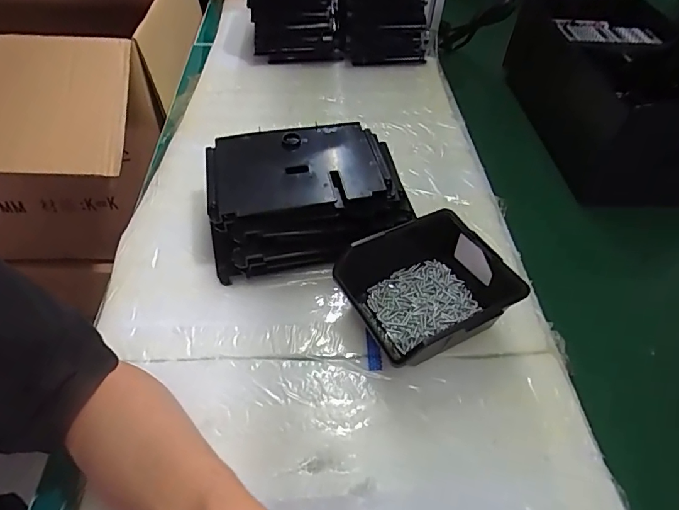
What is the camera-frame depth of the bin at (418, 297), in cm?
43.1
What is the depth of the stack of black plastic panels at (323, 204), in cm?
50.2
